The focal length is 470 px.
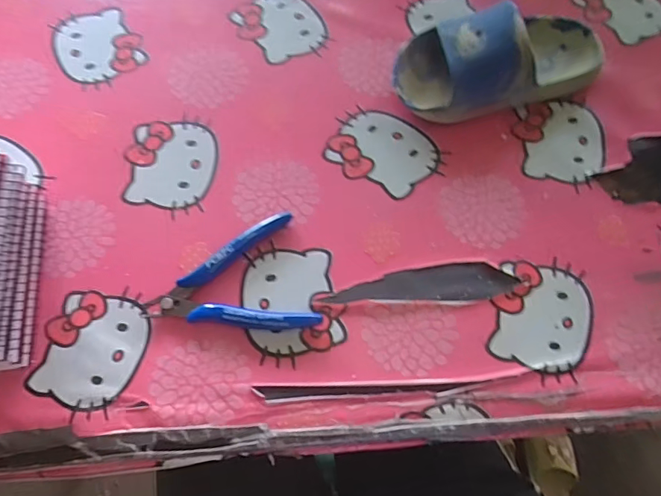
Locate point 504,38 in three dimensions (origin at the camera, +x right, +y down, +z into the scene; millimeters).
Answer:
(131, -157, 356)

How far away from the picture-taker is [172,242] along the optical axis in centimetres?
35.9

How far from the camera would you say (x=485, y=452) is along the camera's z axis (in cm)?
48.1

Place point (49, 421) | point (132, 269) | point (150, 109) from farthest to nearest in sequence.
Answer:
1. point (150, 109)
2. point (132, 269)
3. point (49, 421)

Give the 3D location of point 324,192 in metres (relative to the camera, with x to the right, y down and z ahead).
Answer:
(-0.004, -0.044, 0.375)

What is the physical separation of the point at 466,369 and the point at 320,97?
0.820 feet

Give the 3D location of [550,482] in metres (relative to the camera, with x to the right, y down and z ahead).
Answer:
(0.490, 0.520, 1.052)

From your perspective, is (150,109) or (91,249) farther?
(150,109)

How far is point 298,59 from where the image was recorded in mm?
420

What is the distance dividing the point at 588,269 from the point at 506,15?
0.666 ft

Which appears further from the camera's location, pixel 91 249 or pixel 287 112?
pixel 287 112

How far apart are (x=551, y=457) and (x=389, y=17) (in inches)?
39.78

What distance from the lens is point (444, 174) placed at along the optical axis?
383 millimetres

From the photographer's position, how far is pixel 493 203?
14.60 inches

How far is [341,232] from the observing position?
14.36 inches

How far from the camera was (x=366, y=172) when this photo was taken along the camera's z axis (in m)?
0.382

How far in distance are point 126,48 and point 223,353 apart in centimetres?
28.8

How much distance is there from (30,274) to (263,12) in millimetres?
299

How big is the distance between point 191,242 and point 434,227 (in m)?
0.187

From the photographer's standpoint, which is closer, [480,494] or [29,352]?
[29,352]

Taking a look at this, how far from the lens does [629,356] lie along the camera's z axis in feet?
1.083

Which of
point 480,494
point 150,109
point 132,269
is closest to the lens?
point 132,269

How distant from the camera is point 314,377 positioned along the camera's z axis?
326 millimetres
